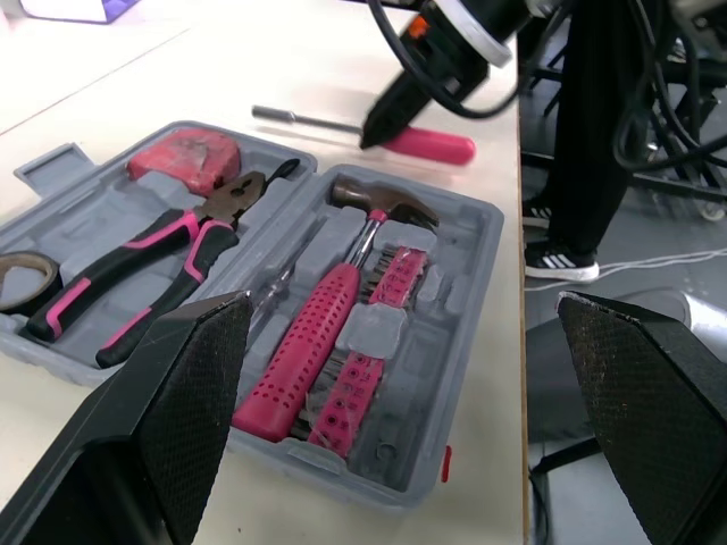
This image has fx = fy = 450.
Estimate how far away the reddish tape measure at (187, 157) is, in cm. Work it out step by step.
True size ≈ 6.2 cm
Edges: (147, 148), (239, 170)
Size in the image = √((239 - 147)² + (170 - 148)²) = 95 px
Depth = focal length · true size / size in the image = 450 · 6.2 / 95 = 29.4 cm
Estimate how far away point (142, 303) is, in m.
0.222
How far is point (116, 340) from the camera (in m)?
0.196
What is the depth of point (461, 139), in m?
0.343
